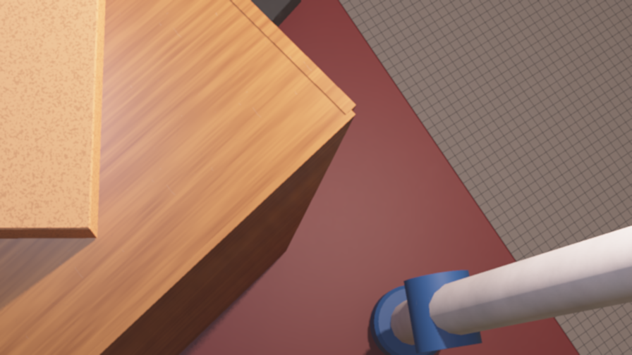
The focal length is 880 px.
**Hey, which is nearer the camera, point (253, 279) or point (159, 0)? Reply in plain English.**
Measured from the camera, the closer of point (253, 279) and point (159, 0) is point (159, 0).

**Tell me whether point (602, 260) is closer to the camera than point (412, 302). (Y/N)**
Y

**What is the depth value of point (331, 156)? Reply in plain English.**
Looking through the camera, point (331, 156) is about 56.9 centimeters away.

